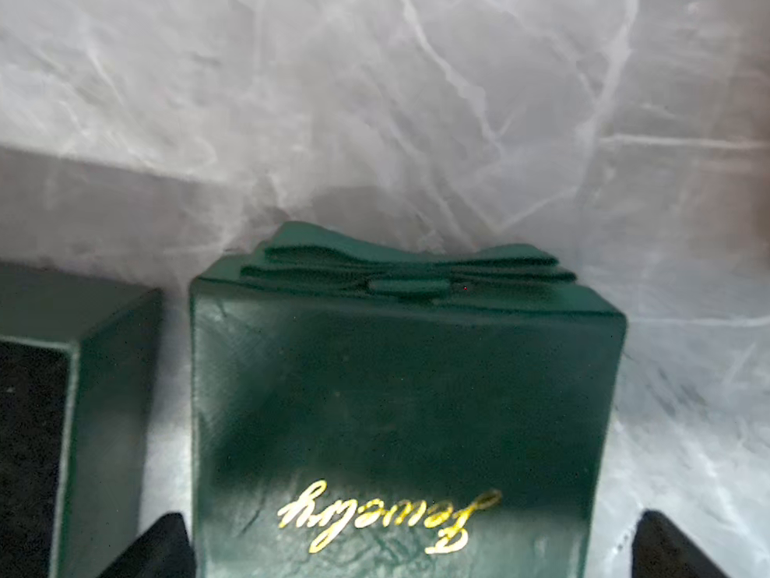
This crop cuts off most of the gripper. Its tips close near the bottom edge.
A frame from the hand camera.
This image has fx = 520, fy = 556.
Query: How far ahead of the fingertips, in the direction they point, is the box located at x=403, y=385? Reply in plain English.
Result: That'd be 16 mm.
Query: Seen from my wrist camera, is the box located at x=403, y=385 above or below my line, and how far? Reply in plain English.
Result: I'd say 20 mm up.
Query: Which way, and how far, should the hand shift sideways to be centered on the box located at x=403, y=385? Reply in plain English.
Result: 2 mm left, approximately.
